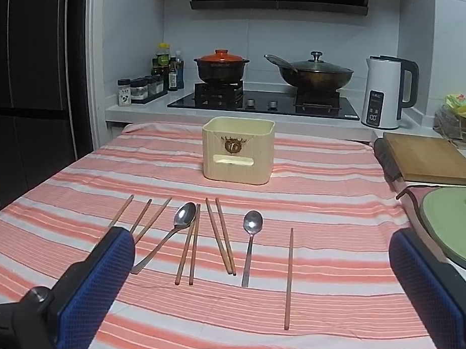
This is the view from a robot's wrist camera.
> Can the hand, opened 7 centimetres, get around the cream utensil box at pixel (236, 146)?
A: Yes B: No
B: No
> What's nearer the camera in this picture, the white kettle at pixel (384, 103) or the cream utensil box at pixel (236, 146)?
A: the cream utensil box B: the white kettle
A: the cream utensil box
